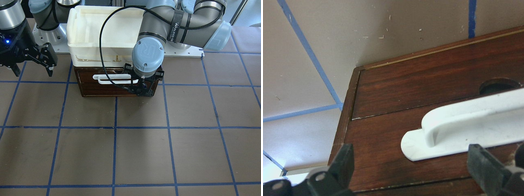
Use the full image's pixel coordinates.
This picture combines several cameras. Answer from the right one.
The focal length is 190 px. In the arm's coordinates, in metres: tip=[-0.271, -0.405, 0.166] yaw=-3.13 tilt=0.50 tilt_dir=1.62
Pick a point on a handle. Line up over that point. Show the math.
Handle: pixel (458, 126)
Going straight down, the gripper lands at: (403, 50)
Error right in the picture ≈ 0.041 m
Error up in the picture ≈ 0.011 m (measured in the arm's xy plane; from this camera angle, the point appears below the landing spot)
Picture right, in the arm's axes = (cos(yaw), sin(yaw)) = (cos(-3.13), sin(-3.13)) = (-1.000, -0.012)
Picture up, in the arm's axes = (-sin(yaw), cos(yaw)) = (0.012, -1.000)
Move = error right × picture right + error up × picture up = 0.041 × (-1.000, -0.012) + 0.011 × (0.012, -1.000) = (-0.041, -0.011) m
Target = tip + move = (-0.271, -0.405) + (-0.041, -0.011) = (-0.312, -0.416) m
Length of the move = √((-0.041)² + (-0.011)²) = 0.042 m
Already lined up (within 0.02 m)? 0.042 ≥ 0.02, so no
